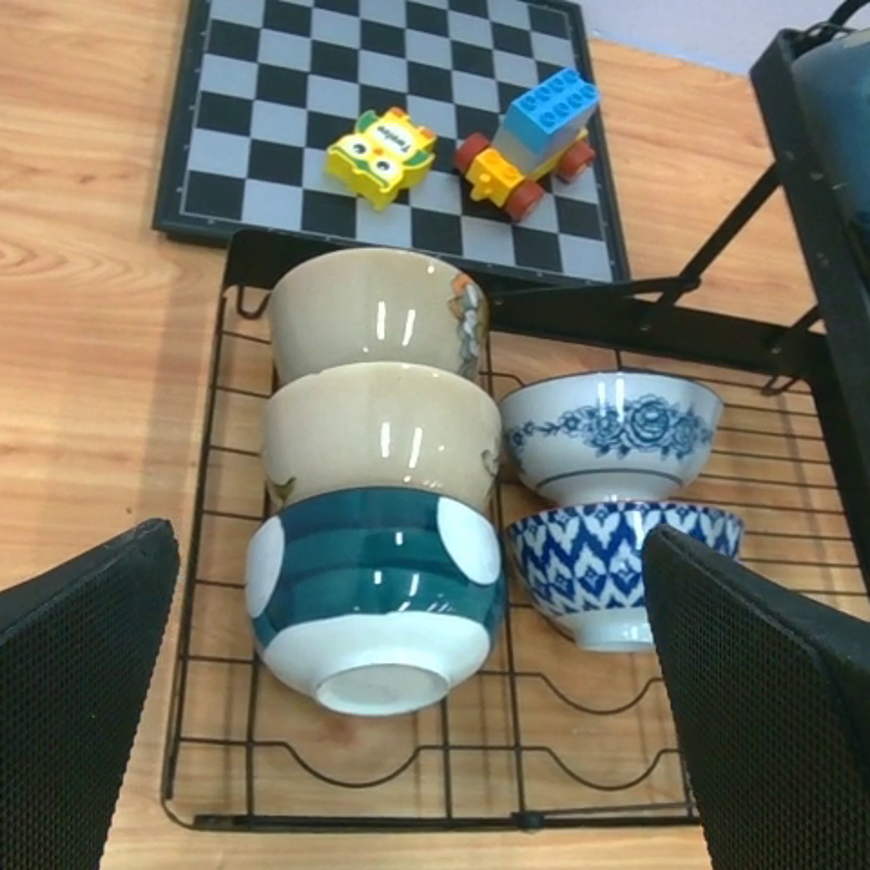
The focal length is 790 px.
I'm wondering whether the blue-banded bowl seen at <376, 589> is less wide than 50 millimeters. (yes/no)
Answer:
no
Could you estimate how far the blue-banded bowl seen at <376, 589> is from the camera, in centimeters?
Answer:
29.4 centimeters
